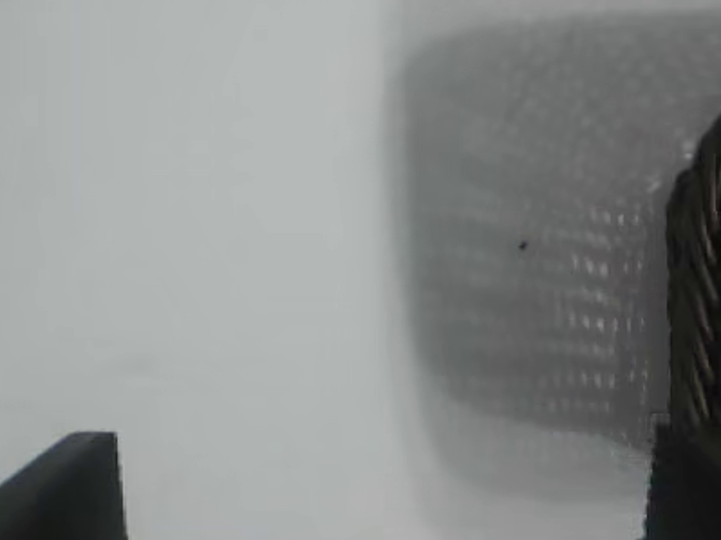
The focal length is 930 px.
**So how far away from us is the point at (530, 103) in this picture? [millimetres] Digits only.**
353

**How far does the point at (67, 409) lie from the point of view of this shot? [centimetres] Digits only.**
36

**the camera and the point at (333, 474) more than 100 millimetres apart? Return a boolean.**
True

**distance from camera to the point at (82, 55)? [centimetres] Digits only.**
35

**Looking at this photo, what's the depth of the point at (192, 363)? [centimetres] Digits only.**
36

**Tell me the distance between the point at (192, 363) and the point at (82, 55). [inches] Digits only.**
5

